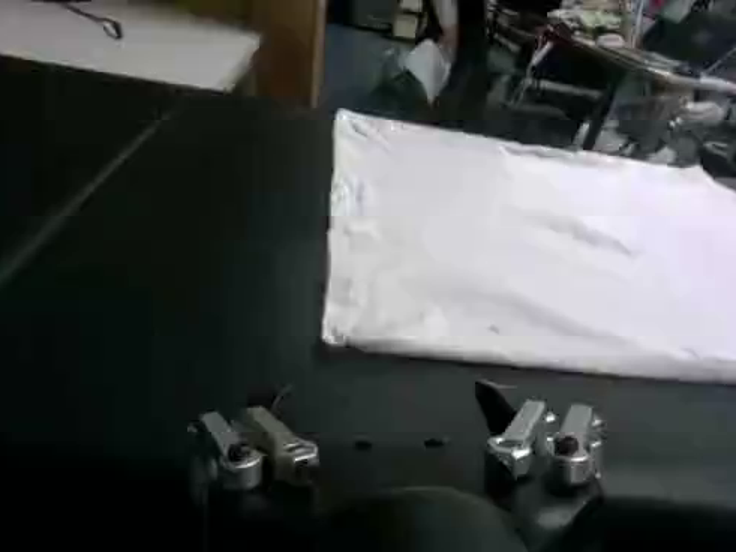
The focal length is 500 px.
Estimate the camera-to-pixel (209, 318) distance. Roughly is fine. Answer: 32 cm.
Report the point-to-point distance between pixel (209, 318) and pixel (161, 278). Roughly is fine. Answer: 6 cm.
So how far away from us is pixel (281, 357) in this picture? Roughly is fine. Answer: 31 cm.
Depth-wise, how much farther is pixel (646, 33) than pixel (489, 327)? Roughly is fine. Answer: 182 cm.
